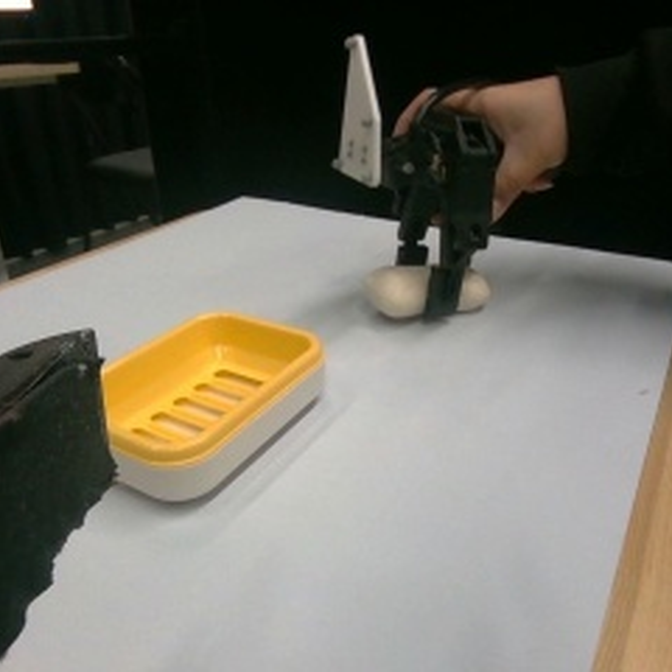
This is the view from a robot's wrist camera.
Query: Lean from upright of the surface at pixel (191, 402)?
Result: roughly 89 degrees
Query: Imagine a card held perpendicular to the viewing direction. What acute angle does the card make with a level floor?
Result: roughly 63 degrees
